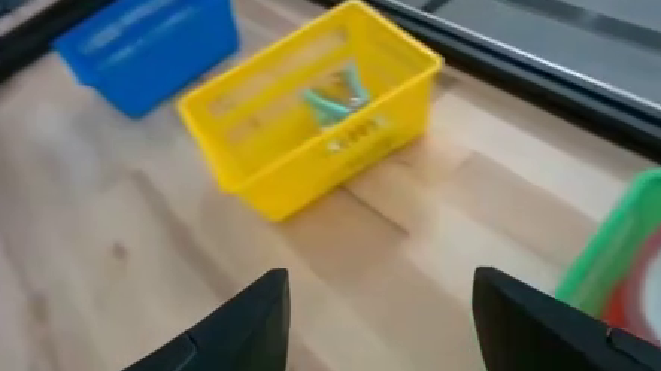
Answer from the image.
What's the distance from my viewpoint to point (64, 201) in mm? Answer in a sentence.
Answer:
Measured from the camera, point (64, 201) is 409 mm away.
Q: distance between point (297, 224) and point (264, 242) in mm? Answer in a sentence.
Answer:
The distance of point (297, 224) from point (264, 242) is about 25 mm.
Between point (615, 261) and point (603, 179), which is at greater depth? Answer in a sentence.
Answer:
In this photo, of point (615, 261) and point (603, 179), the more distant one is point (603, 179).
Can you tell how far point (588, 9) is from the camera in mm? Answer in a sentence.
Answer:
In this image, the depth of point (588, 9) is roughly 1698 mm.
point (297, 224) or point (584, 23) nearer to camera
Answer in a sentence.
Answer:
Of point (297, 224) and point (584, 23), nearest the camera position is point (297, 224).
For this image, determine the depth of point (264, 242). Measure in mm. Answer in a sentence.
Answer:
Point (264, 242) appears at a camera distance of 321 mm.
